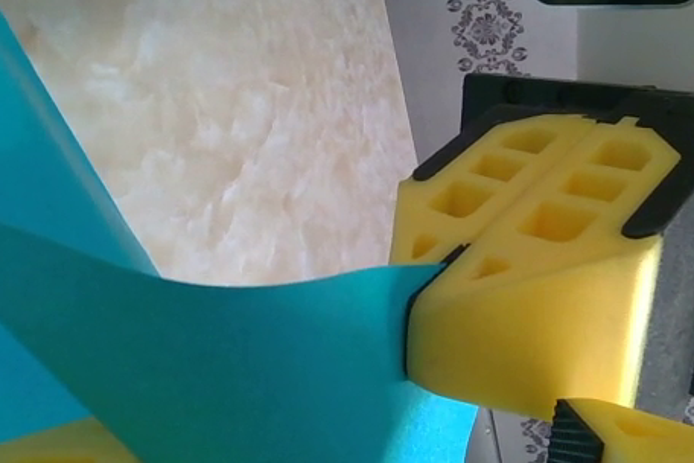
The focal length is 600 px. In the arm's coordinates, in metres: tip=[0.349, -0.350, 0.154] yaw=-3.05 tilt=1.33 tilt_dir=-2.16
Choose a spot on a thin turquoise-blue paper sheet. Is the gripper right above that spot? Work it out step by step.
Thin turquoise-blue paper sheet: pixel (270, 402)
Going straight down, the gripper lands at: (381, 424)
Error right in the image ≈ -0.028 m
Error up in the image ≈ 0.002 m
Image right, in the arm's axes = (cos(yaw), sin(yaw)) = (cos(-3.05), sin(-3.05)) = (-0.996, -0.091)
Image up, in the arm's axes = (-sin(yaw), cos(yaw)) = (0.091, -0.996)
Move = error right · image right + error up · image up = -0.028 · (-0.996, -0.091) + 0.002 · (0.091, -0.996) = (0.028, 0.001) m
Goal = tip + move = (0.349, -0.350) + (0.028, 0.001) = (0.377, -0.349) m
Distance to move = √(0.028² + 0.001²) = 0.028 m
Lined up (within 0.02 m)? 0.028 ≥ 0.02, so no
